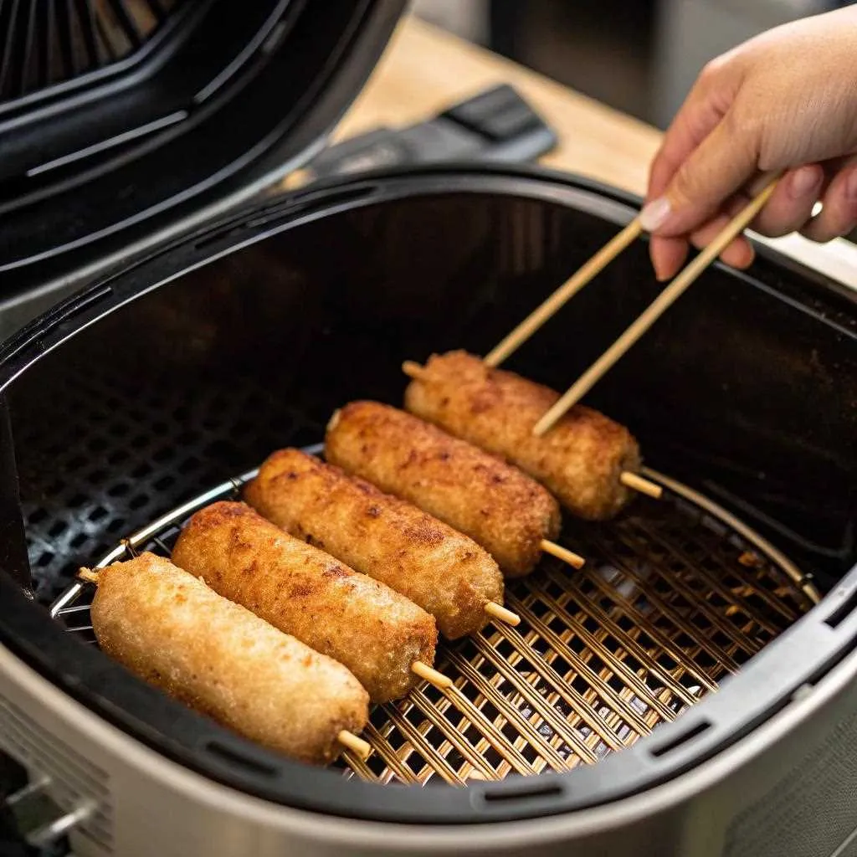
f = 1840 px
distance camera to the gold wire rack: 60.6 centimetres
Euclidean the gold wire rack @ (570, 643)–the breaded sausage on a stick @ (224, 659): 12.3 centimetres
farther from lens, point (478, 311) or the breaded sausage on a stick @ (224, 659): Point (478, 311)
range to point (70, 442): 62.1 centimetres
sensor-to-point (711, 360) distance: 64.3 centimetres
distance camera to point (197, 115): 68.0 centimetres
